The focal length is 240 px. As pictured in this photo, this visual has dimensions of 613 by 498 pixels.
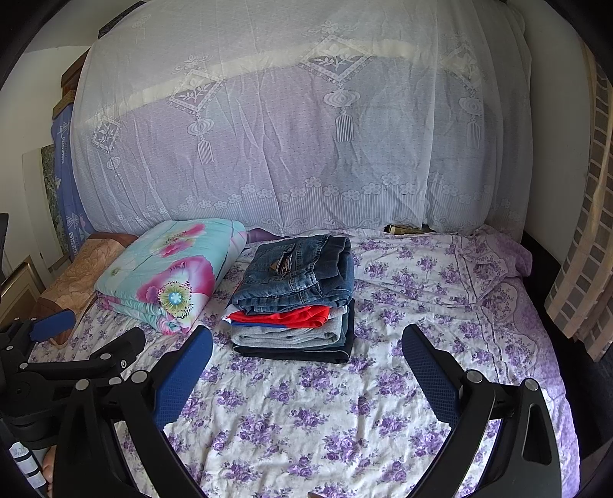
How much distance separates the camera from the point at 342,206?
0.689 m

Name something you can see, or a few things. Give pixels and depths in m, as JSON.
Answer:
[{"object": "jeans", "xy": [299, 274], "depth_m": 0.404}]

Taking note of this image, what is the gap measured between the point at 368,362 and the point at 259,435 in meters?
0.271

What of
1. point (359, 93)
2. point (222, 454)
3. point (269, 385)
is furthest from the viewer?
point (359, 93)

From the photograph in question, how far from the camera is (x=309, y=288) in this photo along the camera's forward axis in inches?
16.04

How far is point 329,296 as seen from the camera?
16.33 inches

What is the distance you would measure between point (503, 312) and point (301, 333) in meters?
0.603

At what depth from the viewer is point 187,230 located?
2.391ft

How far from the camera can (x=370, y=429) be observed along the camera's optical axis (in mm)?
340

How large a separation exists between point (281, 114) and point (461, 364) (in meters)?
0.817

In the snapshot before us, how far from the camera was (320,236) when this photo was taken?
1.579 ft

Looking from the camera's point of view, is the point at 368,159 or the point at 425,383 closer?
the point at 425,383

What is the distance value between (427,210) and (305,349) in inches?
20.68

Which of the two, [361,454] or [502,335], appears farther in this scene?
[502,335]

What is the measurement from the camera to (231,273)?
2.407ft

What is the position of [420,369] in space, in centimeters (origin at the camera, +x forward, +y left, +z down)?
(9.0, -5.1, 4.9)

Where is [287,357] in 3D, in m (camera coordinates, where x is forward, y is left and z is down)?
(0.480, 0.043, 0.209)

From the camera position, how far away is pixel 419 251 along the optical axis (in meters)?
0.651
